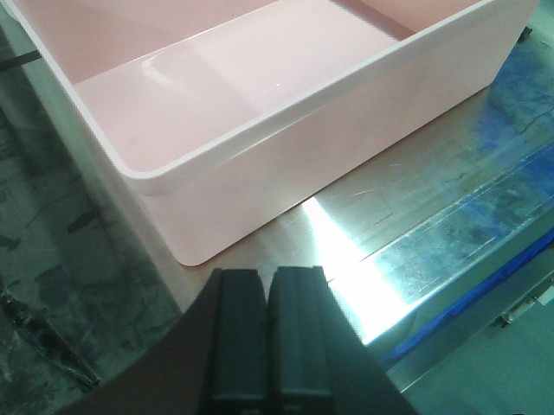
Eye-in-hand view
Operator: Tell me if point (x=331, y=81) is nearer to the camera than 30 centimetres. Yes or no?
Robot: Yes
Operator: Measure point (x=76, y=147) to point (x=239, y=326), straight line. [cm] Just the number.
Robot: 28.4
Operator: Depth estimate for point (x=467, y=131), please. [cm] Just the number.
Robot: 31.6
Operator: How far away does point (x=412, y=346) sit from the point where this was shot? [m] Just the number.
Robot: 0.269
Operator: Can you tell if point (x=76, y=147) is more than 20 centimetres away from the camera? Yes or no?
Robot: Yes
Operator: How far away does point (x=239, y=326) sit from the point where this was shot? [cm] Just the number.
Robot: 9.0
